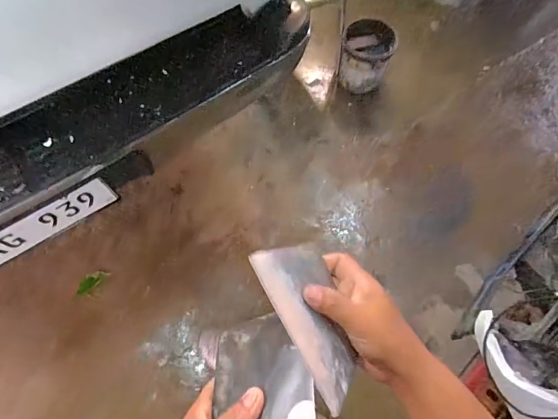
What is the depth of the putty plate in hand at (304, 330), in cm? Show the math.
Edges: (256, 250), (339, 416)
Real span ~ 17.2 cm
Span in the image = sqrt((339 - 256)**2 + (416 - 250)**2) = 186 px
Focal length ~ 380 px
Distance from the camera = focal length * real span / span in the image = 380 * 17.2 / 186 = 35.1 cm
